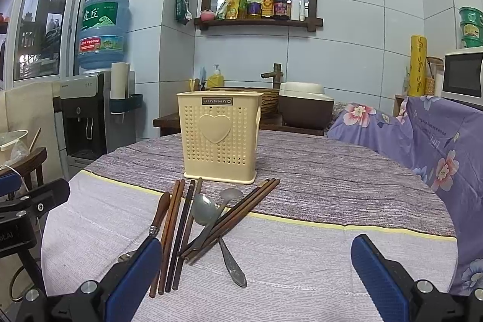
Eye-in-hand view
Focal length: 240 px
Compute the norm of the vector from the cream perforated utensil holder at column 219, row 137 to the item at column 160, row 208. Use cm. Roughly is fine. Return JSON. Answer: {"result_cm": 16}
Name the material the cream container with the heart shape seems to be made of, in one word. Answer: Plastic
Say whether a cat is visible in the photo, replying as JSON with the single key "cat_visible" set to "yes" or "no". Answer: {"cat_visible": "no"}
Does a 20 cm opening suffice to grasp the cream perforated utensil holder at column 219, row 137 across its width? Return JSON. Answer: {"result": true}
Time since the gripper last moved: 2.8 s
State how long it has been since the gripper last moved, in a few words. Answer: 2.8 seconds
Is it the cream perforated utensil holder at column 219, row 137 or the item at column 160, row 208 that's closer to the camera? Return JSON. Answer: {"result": "item at column 160, row 208"}
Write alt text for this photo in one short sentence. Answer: Chopsticks and spoons lie on a cloth-covered table in front of a cream perforated container.
